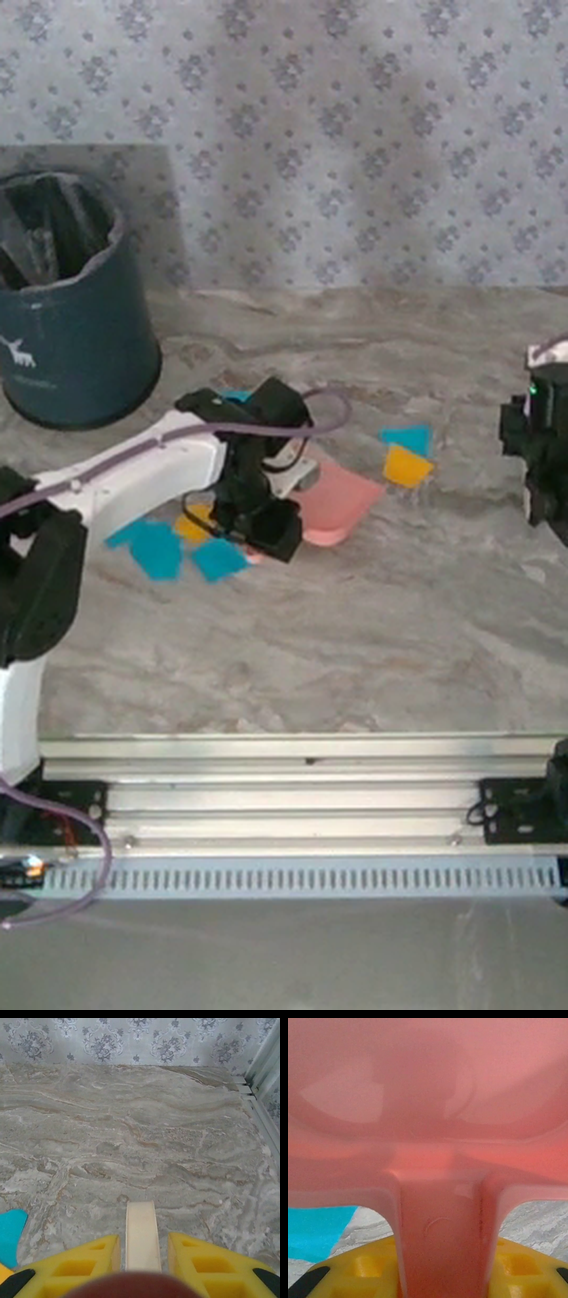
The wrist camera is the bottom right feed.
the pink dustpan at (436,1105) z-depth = 0.082 metres
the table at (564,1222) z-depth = 0.185 metres
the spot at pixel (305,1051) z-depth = 0.074 metres
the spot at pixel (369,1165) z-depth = 0.066 metres
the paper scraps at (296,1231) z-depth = 0.143 metres
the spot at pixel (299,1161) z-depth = 0.067 metres
